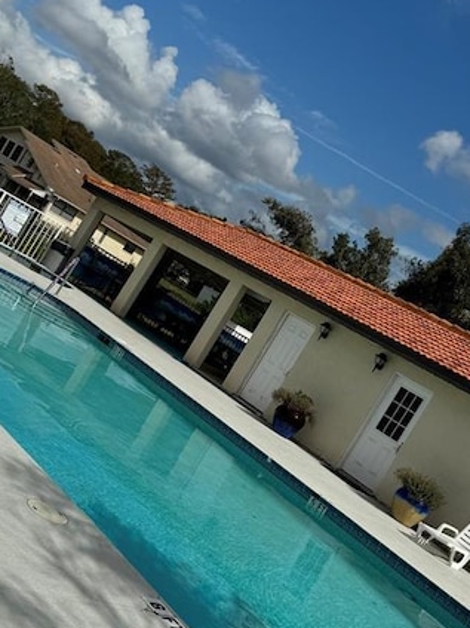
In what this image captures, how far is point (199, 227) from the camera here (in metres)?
22.9

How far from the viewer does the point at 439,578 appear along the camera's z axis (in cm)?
1122

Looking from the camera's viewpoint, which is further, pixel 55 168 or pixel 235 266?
pixel 55 168

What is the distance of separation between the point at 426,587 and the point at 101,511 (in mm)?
5401

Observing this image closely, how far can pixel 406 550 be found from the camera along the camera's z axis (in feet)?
39.2

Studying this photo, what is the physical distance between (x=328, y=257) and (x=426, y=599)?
5349cm

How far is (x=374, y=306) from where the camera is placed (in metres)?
18.7

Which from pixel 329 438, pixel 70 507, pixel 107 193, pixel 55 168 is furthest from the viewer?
pixel 55 168

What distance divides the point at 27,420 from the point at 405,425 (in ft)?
29.1

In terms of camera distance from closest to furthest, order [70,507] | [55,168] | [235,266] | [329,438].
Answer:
[70,507] → [329,438] → [235,266] → [55,168]

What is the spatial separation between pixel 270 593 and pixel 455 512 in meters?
7.39

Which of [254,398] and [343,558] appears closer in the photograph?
[343,558]

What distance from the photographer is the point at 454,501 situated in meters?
14.5

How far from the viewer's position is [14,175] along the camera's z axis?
1913 inches

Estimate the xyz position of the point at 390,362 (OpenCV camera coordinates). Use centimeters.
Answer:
(342, 108, 1632)

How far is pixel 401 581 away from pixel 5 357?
7175mm

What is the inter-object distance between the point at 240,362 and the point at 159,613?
13.9 m

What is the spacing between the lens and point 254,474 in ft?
42.2

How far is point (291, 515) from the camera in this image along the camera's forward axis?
11640 millimetres

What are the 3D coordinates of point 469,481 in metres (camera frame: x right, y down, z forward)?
(4.58, 3.28, 14.47)

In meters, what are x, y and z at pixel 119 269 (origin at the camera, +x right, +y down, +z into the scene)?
(-4.01, -1.53, 26.21)

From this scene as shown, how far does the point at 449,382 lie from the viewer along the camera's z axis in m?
15.1
